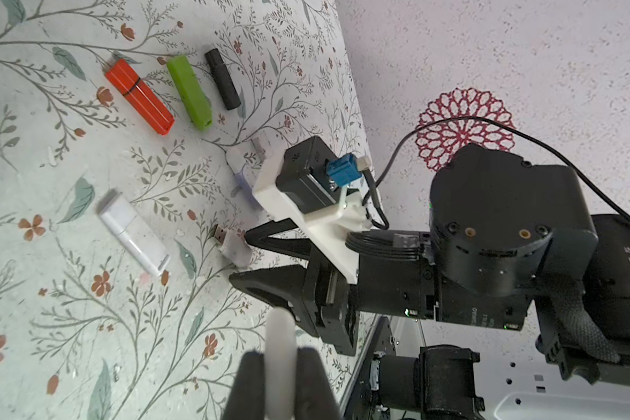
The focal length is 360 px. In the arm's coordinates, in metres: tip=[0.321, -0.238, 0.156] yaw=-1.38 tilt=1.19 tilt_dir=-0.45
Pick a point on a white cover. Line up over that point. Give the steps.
White cover: pixel (280, 346)
Going straight down, the gripper lands at: (31, 344)
Gap right in the image ≈ -0.010 m, ignoring height (the point only appears right of the landing spot because of the viewpoint)
Gap up in the image ≈ 0.006 m
Image right, in the arm's axes = (cos(yaw), sin(yaw)) = (cos(-1.38), sin(-1.38)) = (0.190, -0.982)
Image up, in the arm's axes = (-sin(yaw), cos(yaw)) = (0.982, 0.190)
Move = gap right × image right + gap up × image up = -0.010 × (0.190, -0.982) + 0.006 × (0.982, 0.190) = (0.004, 0.011) m
Target = tip + move = (0.321, -0.238) + (0.004, 0.011) = (0.325, -0.227) m
Distance to move = √(0.004² + 0.011²) = 0.012 m
Lined up to begin with (within 0.02 m)? 0.012 < 0.02, so yes
